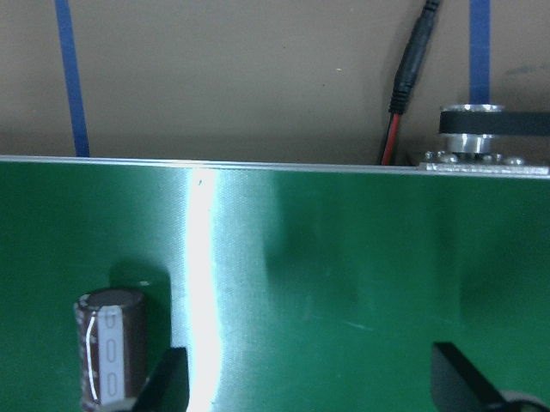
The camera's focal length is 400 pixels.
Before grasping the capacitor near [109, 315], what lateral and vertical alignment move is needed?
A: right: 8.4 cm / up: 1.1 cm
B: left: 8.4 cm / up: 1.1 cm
B: left: 8.4 cm / up: 1.1 cm
